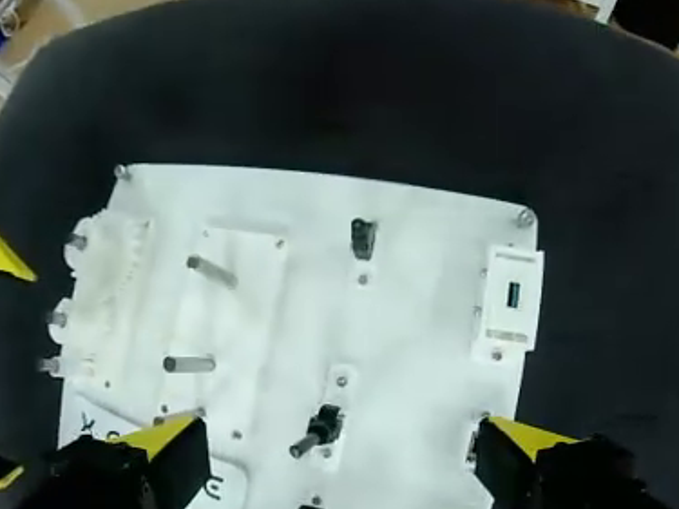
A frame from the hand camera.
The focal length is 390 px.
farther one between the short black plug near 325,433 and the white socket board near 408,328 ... The white socket board.
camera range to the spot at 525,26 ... 25 cm.
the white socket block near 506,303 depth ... 17 cm.
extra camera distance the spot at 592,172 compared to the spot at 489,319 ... 4 cm.
